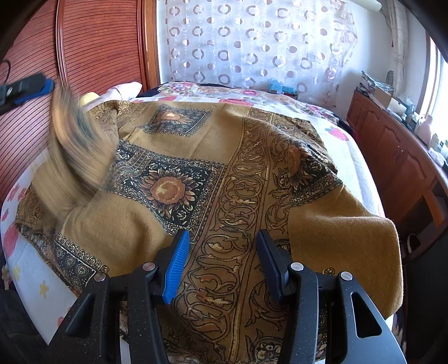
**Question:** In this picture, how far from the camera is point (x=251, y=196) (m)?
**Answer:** Roughly 0.156 m from the viewpoint.

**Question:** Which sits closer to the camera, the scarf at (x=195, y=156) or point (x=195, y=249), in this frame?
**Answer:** The nearer one is point (x=195, y=249).

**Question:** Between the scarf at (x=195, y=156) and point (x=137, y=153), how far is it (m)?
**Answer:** Just about 0.074 m.

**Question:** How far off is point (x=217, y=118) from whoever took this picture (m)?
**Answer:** Roughly 0.255 m from the viewpoint.

